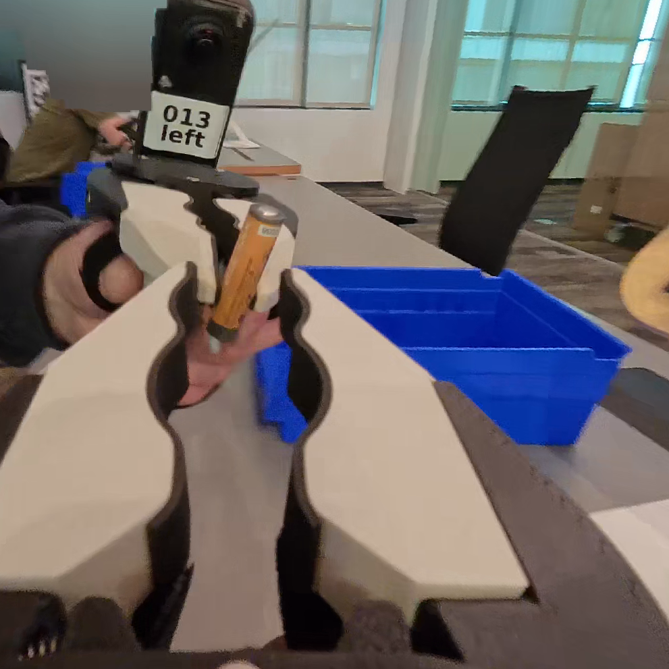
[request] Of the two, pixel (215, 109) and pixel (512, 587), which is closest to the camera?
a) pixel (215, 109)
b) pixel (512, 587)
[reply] b) pixel (512, 587)
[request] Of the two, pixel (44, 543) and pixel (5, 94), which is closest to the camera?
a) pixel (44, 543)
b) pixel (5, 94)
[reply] a) pixel (44, 543)
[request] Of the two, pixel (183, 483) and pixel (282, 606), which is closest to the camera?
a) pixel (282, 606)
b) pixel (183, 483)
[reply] b) pixel (183, 483)
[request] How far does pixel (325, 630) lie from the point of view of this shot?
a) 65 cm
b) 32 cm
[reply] b) 32 cm
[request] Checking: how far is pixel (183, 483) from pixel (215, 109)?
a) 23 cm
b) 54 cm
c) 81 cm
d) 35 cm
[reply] a) 23 cm
